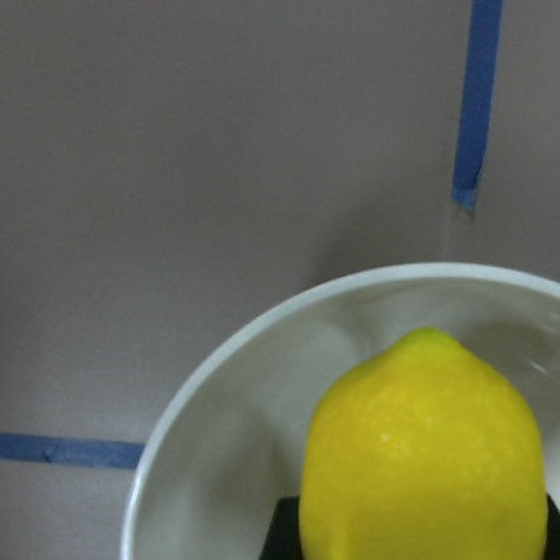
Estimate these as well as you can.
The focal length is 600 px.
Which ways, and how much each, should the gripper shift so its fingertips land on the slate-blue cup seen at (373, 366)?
I'd need a view that shows the slate-blue cup, and this one doesn't.
